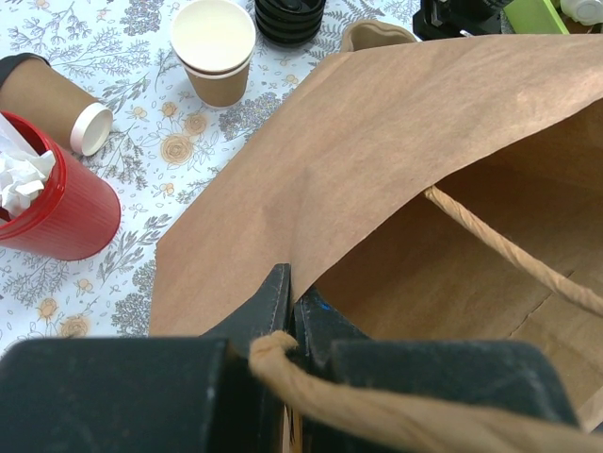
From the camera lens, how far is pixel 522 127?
96 millimetres

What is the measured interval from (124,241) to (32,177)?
209 mm

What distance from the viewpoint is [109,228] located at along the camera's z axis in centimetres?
41.4

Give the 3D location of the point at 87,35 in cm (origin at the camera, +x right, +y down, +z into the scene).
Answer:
(-27.2, -25.5, 47.9)

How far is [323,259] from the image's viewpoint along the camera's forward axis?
0.370ft

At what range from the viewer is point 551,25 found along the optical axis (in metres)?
0.47

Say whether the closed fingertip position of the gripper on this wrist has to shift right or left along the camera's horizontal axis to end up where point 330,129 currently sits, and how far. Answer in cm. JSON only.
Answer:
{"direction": "right", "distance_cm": 2.1}

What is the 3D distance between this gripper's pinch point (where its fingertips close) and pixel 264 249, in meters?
0.03

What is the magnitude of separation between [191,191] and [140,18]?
253 millimetres

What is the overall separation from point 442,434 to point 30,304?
0.49 meters

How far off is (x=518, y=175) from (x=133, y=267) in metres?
0.39

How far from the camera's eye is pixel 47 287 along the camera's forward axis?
0.41 metres

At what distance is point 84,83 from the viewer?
0.47 m

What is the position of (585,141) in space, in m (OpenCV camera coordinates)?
(0.130, -0.040, 0.163)

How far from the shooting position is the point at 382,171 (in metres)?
0.12

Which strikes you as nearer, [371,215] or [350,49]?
[371,215]

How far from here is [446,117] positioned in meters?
0.12

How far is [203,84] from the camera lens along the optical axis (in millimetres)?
409

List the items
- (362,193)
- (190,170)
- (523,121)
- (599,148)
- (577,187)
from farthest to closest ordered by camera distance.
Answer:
(190,170), (577,187), (599,148), (362,193), (523,121)

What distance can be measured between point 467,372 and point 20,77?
48.2 cm

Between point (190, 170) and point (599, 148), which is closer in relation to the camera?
point (599, 148)

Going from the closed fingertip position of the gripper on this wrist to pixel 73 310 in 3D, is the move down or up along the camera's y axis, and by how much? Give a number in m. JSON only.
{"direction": "down", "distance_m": 0.073}

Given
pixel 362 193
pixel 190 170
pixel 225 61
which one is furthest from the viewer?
pixel 190 170

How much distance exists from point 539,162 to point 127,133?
43.7 centimetres

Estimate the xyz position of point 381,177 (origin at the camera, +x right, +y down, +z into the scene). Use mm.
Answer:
(28, -17, 121)

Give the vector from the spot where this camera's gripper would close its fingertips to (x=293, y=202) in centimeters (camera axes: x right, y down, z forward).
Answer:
(0.1, -3.1, 2.4)

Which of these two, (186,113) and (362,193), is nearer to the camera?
(362,193)
